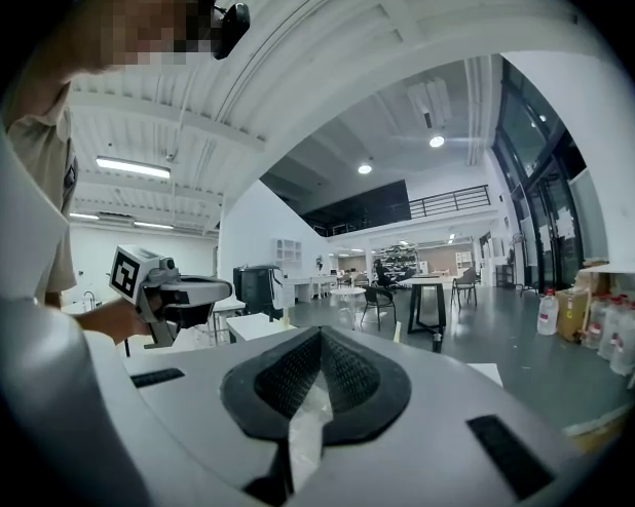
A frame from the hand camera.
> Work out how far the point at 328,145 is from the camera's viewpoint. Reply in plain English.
19.3 feet.
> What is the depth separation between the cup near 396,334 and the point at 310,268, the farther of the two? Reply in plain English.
15.7 feet.
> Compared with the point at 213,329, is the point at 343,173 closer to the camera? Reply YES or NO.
NO
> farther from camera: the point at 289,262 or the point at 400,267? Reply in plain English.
Looks like the point at 400,267.
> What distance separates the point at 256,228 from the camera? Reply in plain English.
That's 13.0 feet.
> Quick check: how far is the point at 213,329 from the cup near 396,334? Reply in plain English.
The distance is about 10.2 feet.
